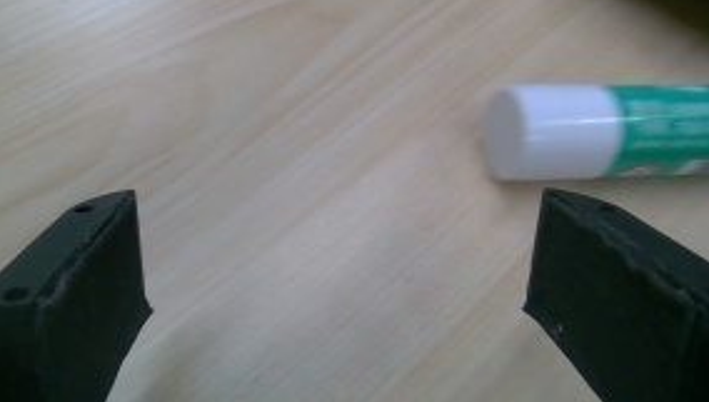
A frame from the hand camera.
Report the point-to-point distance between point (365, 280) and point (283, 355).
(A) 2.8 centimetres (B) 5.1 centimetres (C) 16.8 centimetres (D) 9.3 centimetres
A
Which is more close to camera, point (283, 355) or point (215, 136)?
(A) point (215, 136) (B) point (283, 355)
B
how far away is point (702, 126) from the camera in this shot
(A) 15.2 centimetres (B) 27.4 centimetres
A
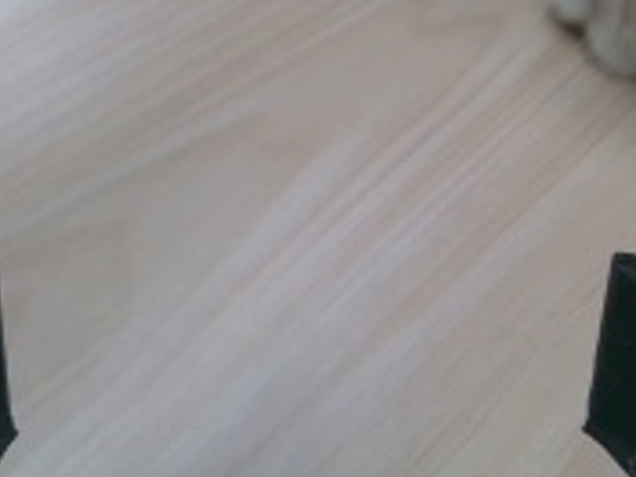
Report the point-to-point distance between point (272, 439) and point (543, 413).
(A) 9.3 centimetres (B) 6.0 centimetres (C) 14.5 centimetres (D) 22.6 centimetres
B
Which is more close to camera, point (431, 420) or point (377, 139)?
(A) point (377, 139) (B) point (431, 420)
B
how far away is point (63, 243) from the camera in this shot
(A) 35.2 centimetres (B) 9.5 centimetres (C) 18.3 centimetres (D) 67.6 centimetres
C
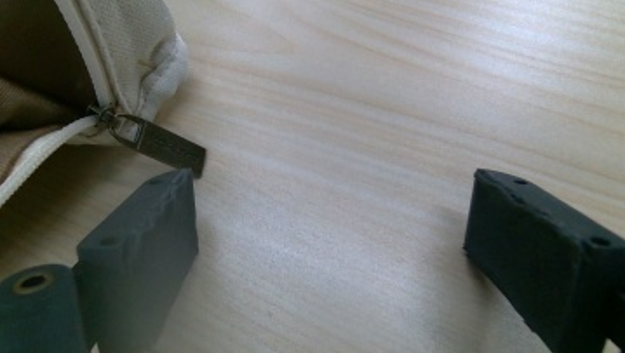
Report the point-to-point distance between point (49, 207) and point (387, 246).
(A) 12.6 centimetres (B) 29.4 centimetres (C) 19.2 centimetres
A
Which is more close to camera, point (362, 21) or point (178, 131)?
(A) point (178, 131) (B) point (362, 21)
A
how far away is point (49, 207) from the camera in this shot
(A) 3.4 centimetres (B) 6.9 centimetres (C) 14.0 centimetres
C
